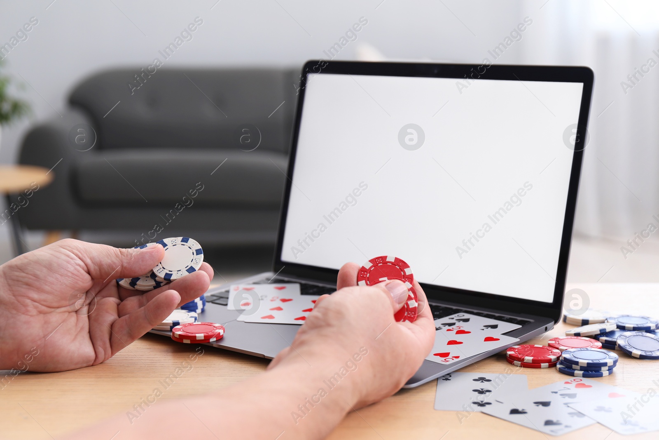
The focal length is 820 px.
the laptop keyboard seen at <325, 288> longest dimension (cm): 29.0
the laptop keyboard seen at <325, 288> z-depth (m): 0.784
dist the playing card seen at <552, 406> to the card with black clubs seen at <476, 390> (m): 0.052
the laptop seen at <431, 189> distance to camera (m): 0.752
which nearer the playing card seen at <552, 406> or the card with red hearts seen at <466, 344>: playing card
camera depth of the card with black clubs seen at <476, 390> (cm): 55.7
